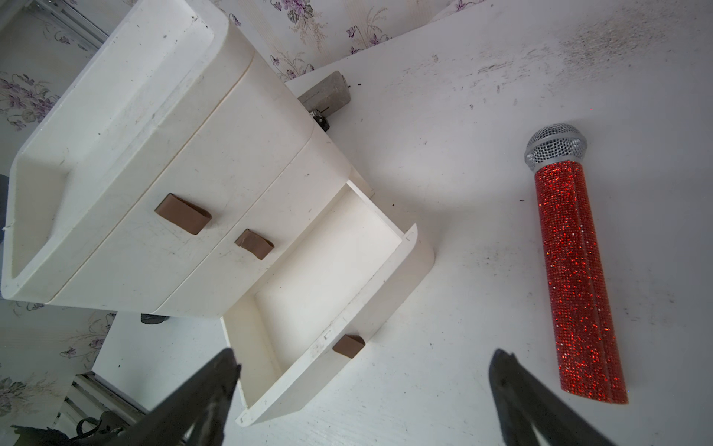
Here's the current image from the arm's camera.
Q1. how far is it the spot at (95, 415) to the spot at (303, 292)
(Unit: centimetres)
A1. approximately 52.8 cm

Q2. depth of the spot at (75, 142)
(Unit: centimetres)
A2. approximately 28.7 cm

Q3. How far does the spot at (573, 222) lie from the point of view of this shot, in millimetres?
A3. approximately 220 mm

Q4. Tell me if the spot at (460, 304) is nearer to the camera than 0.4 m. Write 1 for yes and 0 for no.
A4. 1

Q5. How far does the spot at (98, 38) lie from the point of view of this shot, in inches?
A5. approximately 24.8 in

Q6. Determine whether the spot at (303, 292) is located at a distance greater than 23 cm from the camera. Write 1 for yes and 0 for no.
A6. 1

